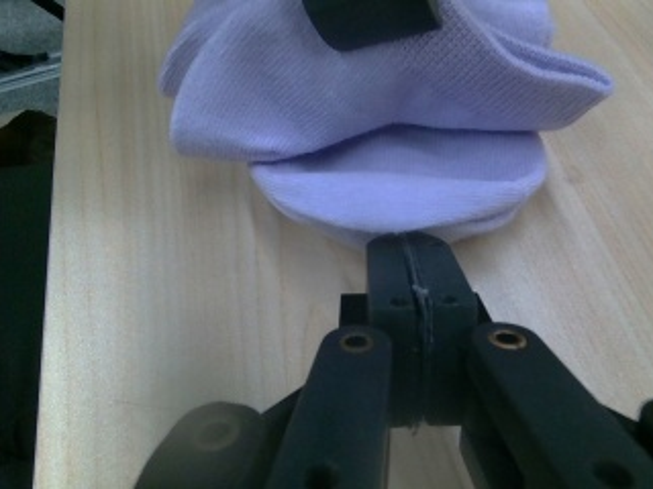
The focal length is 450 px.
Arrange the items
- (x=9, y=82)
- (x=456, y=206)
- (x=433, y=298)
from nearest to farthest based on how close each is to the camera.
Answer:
(x=433, y=298), (x=456, y=206), (x=9, y=82)

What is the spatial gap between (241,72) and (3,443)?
0.234 m

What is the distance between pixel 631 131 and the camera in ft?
0.412

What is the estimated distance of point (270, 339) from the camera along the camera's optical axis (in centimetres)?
11.4

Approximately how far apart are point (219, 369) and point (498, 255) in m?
0.078

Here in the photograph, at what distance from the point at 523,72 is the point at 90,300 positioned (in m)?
0.124

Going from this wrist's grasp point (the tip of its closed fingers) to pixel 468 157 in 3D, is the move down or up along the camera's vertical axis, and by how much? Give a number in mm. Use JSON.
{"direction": "up", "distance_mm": 27}

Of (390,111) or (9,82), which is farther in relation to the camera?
(9,82)

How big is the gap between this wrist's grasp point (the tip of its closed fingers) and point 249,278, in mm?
41

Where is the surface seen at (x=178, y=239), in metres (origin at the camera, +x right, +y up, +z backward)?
(-0.042, 0.001, -0.132)

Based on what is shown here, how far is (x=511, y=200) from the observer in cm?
10.3

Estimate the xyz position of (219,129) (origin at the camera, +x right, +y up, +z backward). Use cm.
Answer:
(-2.4, 2.6, -10.4)

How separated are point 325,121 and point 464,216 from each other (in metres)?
0.039

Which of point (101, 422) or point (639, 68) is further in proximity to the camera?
point (639, 68)

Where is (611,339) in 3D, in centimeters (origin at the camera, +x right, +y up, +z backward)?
(6.9, -2.3, -10.1)

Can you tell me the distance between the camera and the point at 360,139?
0.103m

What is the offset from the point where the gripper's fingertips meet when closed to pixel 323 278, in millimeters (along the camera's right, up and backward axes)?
(-19, -3, -8)

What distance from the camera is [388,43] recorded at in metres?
0.092

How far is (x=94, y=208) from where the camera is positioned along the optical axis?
14.1 cm

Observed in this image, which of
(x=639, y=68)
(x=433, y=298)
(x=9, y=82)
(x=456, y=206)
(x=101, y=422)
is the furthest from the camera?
(x=9, y=82)

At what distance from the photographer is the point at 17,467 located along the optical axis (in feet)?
0.738

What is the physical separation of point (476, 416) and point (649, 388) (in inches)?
2.31

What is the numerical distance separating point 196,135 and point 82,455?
7.9cm

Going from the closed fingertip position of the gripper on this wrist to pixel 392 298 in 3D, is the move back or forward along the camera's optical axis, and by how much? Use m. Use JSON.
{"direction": "back", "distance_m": 0.039}

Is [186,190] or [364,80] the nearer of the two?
[364,80]

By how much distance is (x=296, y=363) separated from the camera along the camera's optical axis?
0.110m

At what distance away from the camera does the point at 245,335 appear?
116 millimetres
